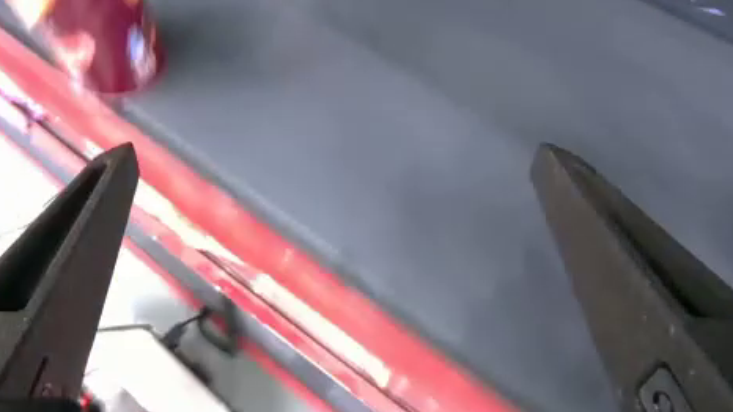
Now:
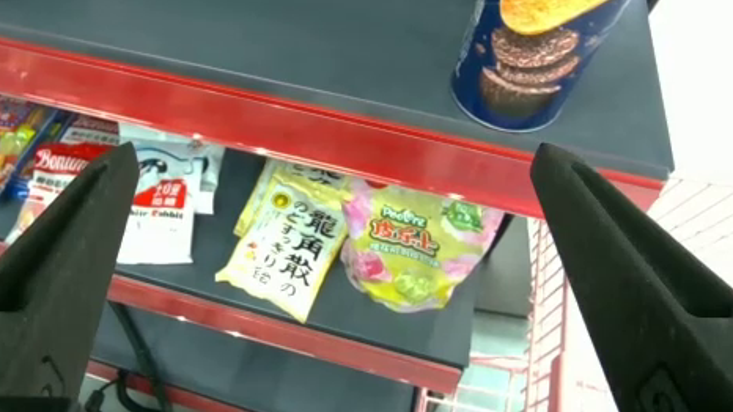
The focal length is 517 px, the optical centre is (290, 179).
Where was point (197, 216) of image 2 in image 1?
hidden
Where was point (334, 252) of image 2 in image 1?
hidden
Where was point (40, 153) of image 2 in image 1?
hidden
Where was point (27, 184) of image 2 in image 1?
hidden
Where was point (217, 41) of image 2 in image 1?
[388, 241]
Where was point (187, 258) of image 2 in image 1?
hidden
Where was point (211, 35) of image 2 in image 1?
[383, 227]
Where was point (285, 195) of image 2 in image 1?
hidden
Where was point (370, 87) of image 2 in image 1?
[547, 380]
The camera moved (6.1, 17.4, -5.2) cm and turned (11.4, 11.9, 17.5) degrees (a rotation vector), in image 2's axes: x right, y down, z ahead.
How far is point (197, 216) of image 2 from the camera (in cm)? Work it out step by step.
Match in image 1: hidden, so can't triangulate
Depth ≈ 74.7 cm
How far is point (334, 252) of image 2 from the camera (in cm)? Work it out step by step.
Match in image 1: hidden, so can't triangulate
Depth ≈ 69.7 cm
